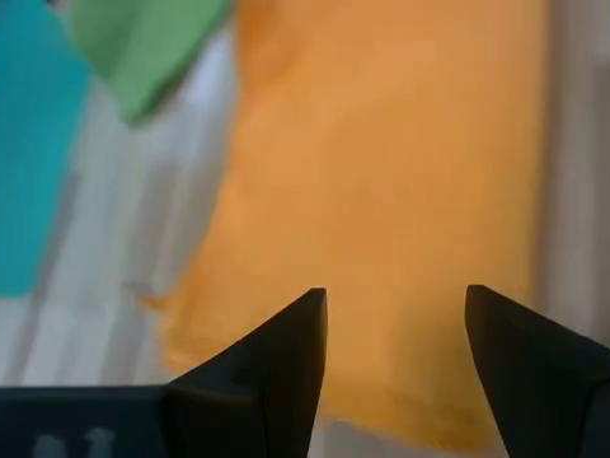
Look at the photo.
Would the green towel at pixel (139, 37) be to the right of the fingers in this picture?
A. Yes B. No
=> B
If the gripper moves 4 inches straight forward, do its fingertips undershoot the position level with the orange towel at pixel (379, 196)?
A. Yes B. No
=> B
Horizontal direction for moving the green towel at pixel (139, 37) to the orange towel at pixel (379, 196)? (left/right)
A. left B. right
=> B
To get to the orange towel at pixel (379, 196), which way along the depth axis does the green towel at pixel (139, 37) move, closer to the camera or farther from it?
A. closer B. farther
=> A
